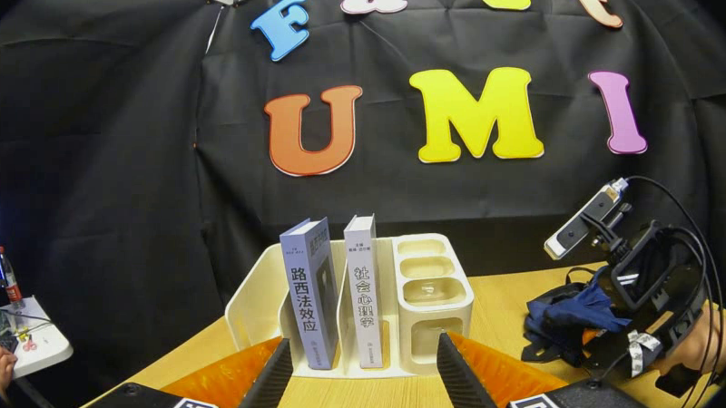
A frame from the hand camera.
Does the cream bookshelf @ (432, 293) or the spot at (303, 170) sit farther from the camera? The farther one is the spot at (303, 170).
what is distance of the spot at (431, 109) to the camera The camera is 71.0cm from the spot at (431, 109).
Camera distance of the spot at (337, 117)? It's 76.9cm away.
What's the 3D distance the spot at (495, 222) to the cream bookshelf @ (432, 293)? About 40.1cm, straight-line.
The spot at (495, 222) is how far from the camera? Depth: 68.3cm.
